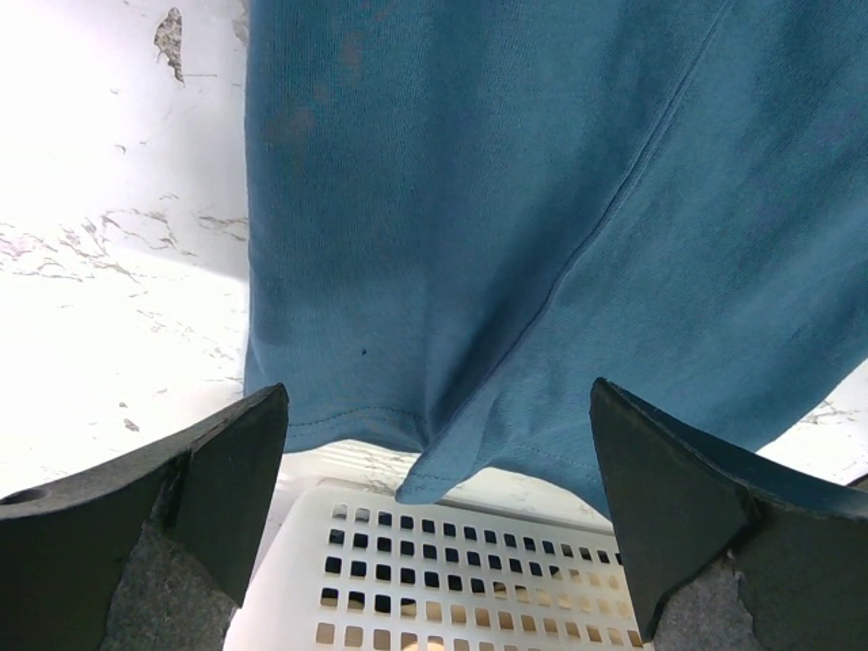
(1) The perforated white basket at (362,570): nearer than 200 millimetres to the end effector's fingertips? (Y/N)
Solution: Y
